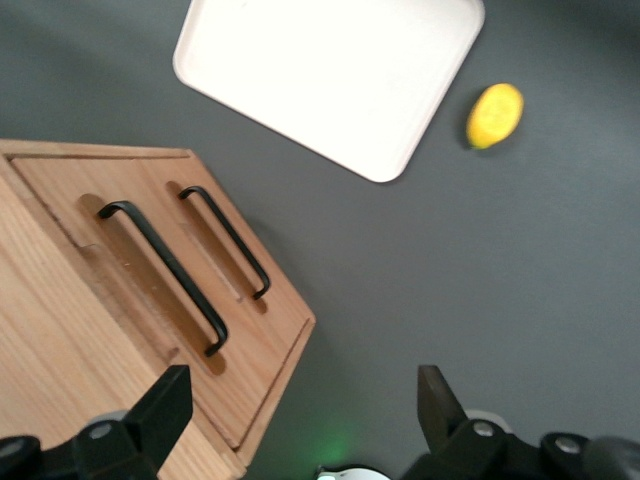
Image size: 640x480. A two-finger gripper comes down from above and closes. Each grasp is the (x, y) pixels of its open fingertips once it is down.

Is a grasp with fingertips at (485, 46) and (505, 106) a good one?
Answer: No

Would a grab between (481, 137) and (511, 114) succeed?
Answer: No

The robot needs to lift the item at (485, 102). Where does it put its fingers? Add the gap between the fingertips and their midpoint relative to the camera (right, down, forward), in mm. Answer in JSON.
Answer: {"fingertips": [[465, 104], [514, 132]], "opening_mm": 74, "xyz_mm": [222, -164, 514]}

